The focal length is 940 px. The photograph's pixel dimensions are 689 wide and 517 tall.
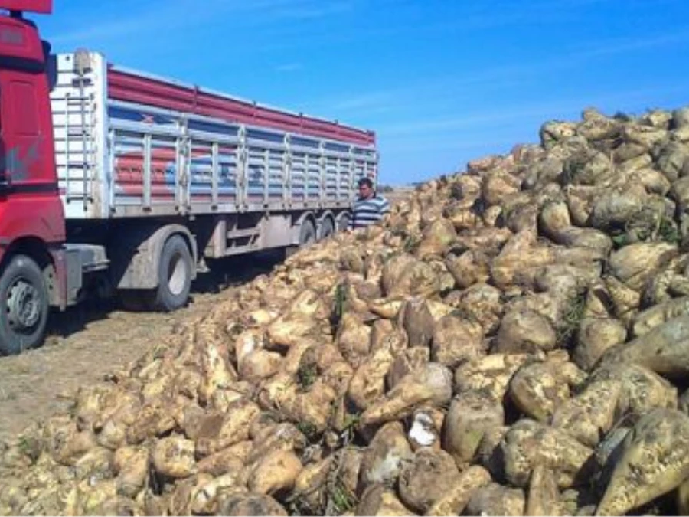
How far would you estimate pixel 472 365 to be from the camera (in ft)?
14.2

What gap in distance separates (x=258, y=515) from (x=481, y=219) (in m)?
2.91

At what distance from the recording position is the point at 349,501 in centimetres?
394

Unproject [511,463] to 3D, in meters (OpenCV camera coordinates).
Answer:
(0.63, 0.77, 3.60)

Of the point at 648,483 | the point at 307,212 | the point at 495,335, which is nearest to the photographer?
the point at 648,483

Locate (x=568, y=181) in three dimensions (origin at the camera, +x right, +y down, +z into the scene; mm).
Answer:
(1367, -469, 5869)

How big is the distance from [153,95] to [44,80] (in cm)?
180

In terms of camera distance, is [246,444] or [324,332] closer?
[246,444]

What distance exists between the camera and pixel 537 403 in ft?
13.0

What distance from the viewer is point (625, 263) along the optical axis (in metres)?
4.77

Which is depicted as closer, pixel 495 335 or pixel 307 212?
pixel 495 335

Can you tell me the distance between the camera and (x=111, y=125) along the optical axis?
984cm

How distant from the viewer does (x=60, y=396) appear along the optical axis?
22.2ft

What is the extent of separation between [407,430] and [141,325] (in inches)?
293

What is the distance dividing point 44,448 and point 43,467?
28cm

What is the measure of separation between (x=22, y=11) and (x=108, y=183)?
6.31 feet

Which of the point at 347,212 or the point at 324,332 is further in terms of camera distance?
the point at 347,212

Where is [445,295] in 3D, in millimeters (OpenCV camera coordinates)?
(554, 203, 5255)

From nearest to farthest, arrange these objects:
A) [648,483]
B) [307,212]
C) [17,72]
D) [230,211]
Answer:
[648,483] < [17,72] < [230,211] < [307,212]

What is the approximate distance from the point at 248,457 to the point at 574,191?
249 cm

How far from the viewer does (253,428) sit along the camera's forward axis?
455 centimetres

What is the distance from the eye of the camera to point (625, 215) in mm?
5166

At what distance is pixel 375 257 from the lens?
19.4 ft
